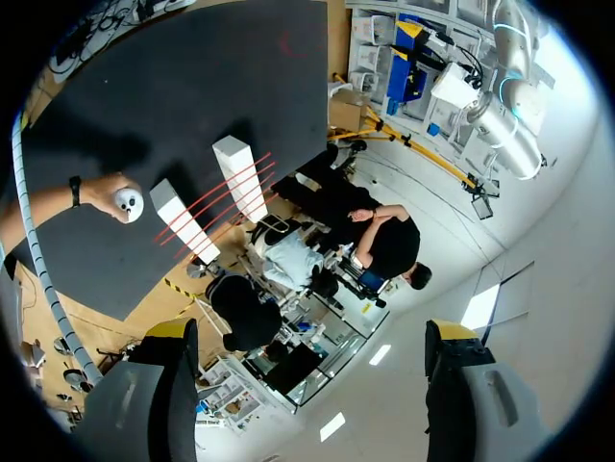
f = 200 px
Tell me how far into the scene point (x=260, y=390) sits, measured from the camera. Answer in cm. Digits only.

355

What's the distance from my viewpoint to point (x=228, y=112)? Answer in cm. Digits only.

44

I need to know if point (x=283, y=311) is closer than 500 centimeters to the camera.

Yep

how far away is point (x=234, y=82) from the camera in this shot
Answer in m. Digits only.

0.39

